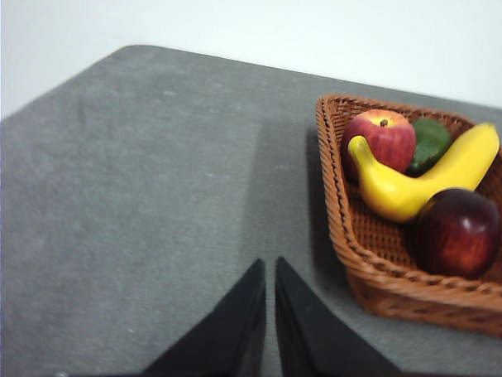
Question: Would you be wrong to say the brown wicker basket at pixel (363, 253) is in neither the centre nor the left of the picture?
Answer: No.

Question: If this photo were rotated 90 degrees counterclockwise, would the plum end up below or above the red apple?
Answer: Above.

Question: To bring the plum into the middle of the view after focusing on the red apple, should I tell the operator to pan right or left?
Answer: Right.

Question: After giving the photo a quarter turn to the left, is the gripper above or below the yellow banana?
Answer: Below.

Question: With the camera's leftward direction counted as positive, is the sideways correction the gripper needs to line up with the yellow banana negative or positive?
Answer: Negative.

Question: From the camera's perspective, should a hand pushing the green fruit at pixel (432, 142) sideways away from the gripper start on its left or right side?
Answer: Left.

